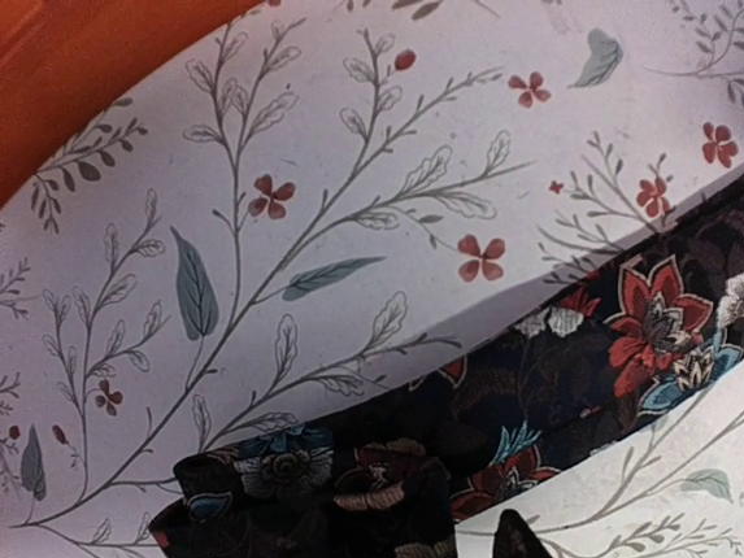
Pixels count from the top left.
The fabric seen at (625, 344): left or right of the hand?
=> right
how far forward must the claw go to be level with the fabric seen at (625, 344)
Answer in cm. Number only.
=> 2.8
